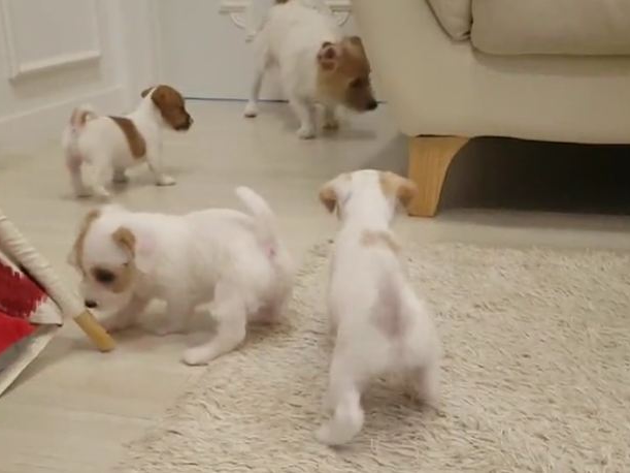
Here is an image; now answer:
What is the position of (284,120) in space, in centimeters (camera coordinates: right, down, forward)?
(-10, -38, 300)

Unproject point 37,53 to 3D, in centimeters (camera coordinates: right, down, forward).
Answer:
(-82, -54, 266)

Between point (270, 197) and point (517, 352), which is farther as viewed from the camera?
point (270, 197)

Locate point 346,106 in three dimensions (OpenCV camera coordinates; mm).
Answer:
(96, -389, 2720)

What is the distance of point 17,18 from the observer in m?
2.55

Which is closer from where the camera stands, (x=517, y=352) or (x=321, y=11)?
(x=517, y=352)

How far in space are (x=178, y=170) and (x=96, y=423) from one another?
131 centimetres

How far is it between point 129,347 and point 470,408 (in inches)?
19.8

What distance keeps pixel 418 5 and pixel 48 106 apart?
140 cm

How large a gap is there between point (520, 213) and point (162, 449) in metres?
1.09

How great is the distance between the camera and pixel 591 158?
233 cm

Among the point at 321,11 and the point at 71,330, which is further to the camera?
the point at 321,11

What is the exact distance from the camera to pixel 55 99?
276 cm

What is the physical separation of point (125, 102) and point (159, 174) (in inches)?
43.0

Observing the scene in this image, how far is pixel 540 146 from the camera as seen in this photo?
2.49 metres

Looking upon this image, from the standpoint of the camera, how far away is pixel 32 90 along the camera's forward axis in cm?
265

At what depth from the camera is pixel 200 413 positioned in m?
1.09

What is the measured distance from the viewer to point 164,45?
332 cm

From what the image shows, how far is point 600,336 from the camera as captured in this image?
1259 millimetres

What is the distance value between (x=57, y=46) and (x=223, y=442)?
2.03 meters

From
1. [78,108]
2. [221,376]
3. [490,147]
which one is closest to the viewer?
[221,376]

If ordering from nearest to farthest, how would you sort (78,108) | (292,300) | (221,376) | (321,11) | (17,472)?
(17,472) → (221,376) → (292,300) → (78,108) → (321,11)

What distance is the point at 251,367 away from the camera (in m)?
1.20
